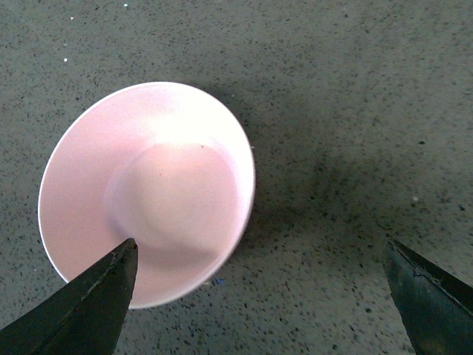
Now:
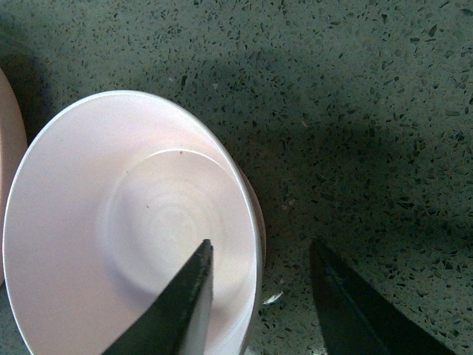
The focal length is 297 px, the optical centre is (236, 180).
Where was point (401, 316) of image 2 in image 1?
on the gripper
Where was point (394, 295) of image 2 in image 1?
on the gripper
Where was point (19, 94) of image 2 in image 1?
out of view
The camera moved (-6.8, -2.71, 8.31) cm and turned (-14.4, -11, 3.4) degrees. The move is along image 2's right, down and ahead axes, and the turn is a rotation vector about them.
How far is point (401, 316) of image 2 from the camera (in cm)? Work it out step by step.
Same point in image 1: it moves with the camera, so can't triangulate
Depth by eye ~ 6.5 cm
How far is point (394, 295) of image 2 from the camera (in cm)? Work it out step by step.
Same point in image 1: it moves with the camera, so can't triangulate
Depth by eye ~ 11.4 cm
